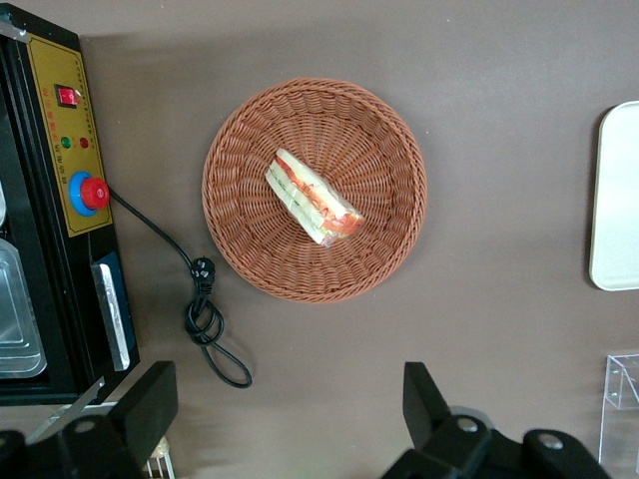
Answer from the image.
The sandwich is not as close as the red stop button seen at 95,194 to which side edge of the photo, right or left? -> left
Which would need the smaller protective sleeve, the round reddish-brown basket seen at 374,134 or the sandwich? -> the sandwich
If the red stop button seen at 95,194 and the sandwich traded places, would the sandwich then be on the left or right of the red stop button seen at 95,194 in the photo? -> left
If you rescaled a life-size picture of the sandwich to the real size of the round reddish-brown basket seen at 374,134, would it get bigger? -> yes
